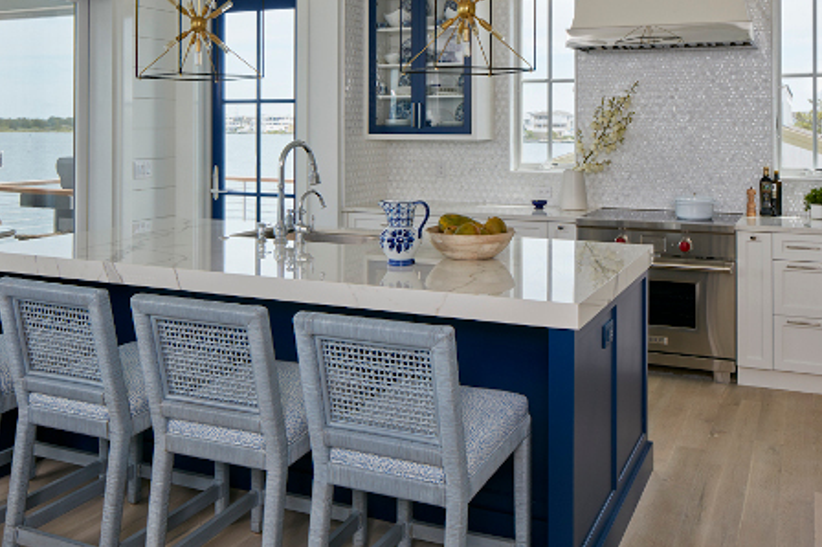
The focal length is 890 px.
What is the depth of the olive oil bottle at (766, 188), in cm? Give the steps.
Edges: (765, 166), (766, 216)
Real size ~ 29.3 cm
Size in the image = sqrt((766 - 765)**2 + (216 - 166)**2) = 50 px
Distance = focal length * real size / size in the image = 890 * 29.3 / 50 = 521.5 cm
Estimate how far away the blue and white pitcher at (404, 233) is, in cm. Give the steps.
Edges: (403, 200), (403, 266)
Real size ~ 21.4 cm
Size in the image = 266 - 200 = 66 px
Distance = focal length * real size / size in the image = 890 * 21.4 / 66 = 288.6 cm
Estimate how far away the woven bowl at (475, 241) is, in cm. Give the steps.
Edges: (426, 233), (513, 235)
Real size ~ 28.9 cm
Size in the image = sqrt((513 - 426)**2 + (235 - 233)**2) = 87 px
Distance = focal length * real size / size in the image = 890 * 28.9 / 87 = 295.6 cm
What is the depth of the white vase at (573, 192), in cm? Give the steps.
Edges: (573, 168), (573, 211)
Real size ~ 27.4 cm
Size in the image = 211 - 168 = 43 px
Distance = focal length * real size / size in the image = 890 * 27.4 / 43 = 567.1 cm
